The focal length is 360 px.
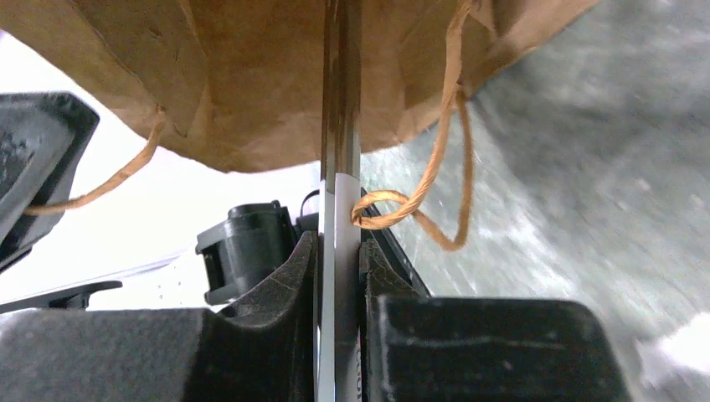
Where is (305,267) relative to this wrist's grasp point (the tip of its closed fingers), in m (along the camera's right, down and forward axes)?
(-0.011, 0.001, -0.043)

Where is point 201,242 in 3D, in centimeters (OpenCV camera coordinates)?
(-14.6, 3.9, 33.0)

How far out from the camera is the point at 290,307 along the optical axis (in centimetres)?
7.6

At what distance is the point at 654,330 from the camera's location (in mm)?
110

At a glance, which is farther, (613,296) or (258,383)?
(613,296)

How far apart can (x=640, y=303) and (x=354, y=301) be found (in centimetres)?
9.0

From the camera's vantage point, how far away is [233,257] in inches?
12.43

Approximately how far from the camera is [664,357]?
0.359 feet

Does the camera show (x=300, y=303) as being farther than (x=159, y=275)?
No

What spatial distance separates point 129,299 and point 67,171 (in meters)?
0.302

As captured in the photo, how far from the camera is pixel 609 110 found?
108mm

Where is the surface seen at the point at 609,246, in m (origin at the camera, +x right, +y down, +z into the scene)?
(0.082, 0.016, 0.119)

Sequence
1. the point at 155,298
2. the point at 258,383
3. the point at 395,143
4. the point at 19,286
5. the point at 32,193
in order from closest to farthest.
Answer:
the point at 258,383 < the point at 32,193 < the point at 395,143 < the point at 155,298 < the point at 19,286

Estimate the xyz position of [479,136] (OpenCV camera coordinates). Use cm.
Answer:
(5.5, -3.0, 17.0)

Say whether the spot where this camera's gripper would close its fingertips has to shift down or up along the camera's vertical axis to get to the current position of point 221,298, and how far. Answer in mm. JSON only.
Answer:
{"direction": "down", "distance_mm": 68}

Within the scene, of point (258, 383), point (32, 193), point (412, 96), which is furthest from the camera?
point (412, 96)

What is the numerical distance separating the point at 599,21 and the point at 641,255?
0.232ft

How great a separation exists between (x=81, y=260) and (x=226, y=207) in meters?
0.245

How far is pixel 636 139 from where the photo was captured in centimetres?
10.2

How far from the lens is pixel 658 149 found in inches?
3.84

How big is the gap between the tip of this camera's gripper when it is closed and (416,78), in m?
0.091

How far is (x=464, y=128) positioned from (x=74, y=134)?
0.513 ft

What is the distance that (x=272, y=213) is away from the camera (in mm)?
336

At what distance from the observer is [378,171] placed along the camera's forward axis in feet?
1.022

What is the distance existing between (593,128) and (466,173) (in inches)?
2.80

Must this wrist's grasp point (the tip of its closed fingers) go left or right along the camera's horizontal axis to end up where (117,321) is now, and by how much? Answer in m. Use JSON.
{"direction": "left", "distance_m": 0.016}

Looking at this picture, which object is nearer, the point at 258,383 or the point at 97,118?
the point at 258,383
